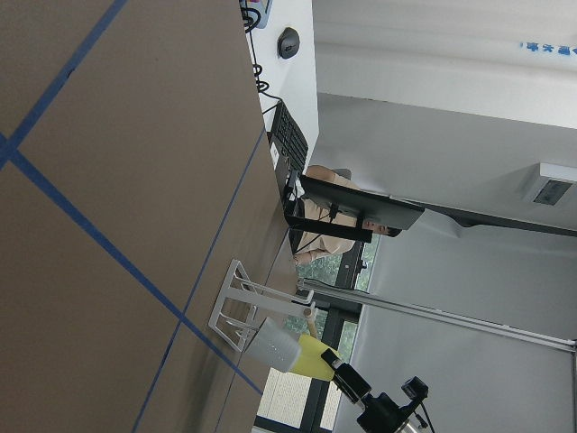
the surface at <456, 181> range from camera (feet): 9.2
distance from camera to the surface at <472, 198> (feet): 9.5
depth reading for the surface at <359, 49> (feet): 8.3
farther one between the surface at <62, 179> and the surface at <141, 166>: surface at <141, 166>
